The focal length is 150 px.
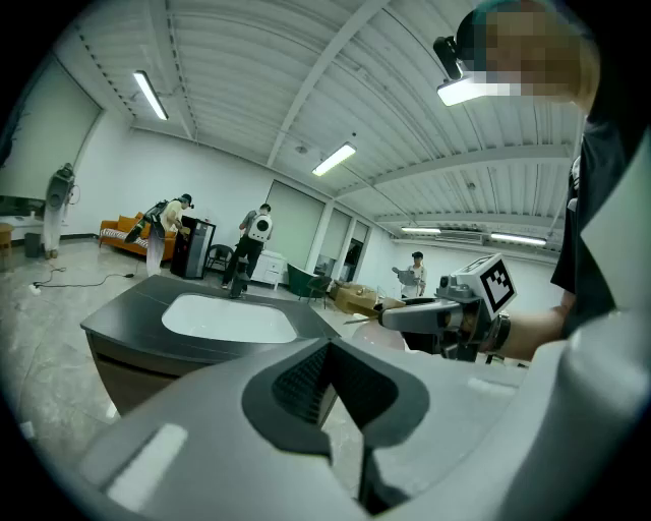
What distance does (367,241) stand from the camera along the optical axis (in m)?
4.820

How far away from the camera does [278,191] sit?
11.198 feet

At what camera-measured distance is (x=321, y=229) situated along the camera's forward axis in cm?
409.9

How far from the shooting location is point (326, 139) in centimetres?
202.2

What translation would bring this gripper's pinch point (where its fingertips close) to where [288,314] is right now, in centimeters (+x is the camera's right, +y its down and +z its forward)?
(-18.3, 18.4, 55.3)

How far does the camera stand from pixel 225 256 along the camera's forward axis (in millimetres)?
2920

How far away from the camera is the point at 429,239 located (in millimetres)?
4207

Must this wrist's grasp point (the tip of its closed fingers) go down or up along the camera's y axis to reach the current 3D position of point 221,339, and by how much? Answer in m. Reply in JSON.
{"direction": "down", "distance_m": 0.161}

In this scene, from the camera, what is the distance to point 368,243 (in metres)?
4.818

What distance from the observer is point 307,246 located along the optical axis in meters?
4.085

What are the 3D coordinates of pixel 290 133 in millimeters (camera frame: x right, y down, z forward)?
(-595, -2092, 2029)

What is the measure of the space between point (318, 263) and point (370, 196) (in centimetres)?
227.3

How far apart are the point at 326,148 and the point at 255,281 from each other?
3.075m

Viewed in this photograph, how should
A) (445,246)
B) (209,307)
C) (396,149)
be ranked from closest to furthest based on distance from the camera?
(209,307) → (396,149) → (445,246)

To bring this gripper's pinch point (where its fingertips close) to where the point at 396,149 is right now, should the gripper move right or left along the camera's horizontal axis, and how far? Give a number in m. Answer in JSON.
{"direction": "right", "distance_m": 0.971}

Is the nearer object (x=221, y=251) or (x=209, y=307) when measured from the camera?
(x=209, y=307)

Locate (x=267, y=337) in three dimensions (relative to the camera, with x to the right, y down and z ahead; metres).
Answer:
(-0.199, 0.249, 0.461)

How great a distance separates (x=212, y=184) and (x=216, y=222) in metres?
0.834

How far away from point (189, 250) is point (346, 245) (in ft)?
12.521

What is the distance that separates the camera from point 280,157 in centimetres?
280.4

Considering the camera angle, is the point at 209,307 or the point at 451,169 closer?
the point at 209,307

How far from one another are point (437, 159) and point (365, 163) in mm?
1174

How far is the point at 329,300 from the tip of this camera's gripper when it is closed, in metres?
3.763

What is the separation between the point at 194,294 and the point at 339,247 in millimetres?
4220

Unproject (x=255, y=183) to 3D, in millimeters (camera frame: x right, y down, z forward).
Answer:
(-1624, -1800, 3096)

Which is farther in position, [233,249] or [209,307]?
[233,249]

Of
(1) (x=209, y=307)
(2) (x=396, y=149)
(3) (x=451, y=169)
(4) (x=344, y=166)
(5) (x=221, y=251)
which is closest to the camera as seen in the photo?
(1) (x=209, y=307)
